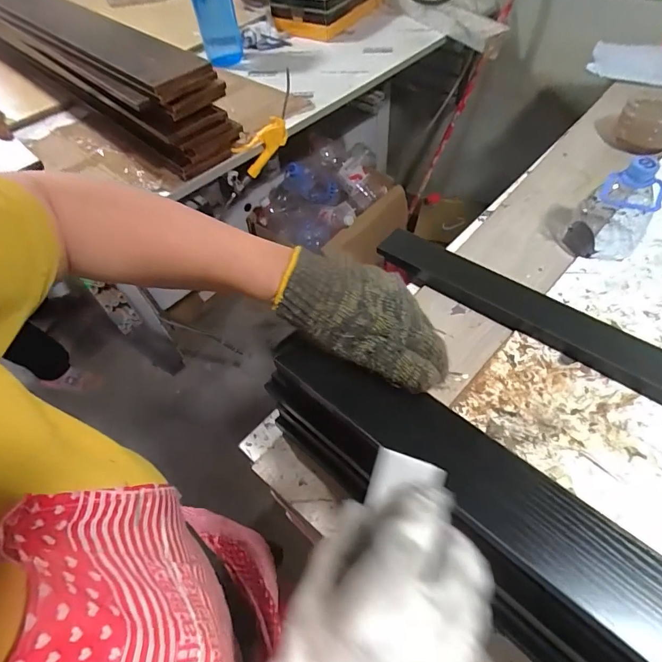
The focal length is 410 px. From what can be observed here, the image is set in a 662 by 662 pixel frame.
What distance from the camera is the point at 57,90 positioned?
3.981ft

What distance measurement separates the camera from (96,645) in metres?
0.163

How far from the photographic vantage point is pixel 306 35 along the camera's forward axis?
1285 millimetres

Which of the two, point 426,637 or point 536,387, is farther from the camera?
point 536,387

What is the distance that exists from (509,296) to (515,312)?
0.081 feet

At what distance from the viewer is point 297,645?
0.629ft

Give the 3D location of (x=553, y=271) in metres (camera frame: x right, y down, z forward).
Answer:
(0.318, -0.085, 0.601)

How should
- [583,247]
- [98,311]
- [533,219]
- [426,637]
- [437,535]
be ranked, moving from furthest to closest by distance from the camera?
[98,311]
[533,219]
[583,247]
[437,535]
[426,637]

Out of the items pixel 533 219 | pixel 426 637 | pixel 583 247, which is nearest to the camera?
pixel 426 637

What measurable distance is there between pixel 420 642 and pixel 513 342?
41.5cm

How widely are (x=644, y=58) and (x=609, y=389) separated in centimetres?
87.0

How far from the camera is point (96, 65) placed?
869 millimetres

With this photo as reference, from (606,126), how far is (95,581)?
1.007m

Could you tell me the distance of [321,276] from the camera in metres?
0.305

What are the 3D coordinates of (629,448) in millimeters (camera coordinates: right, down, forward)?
(316, 125, 441)

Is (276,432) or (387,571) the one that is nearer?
(387,571)

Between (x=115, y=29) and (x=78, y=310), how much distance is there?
1.251 meters

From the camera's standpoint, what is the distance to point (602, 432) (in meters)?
0.452

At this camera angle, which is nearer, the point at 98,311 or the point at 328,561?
the point at 328,561

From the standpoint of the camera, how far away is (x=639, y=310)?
1.773 ft

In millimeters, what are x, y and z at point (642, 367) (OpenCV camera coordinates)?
(355, 42, 480)

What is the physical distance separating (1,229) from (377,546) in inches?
10.79

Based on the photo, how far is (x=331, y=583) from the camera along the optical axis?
209mm
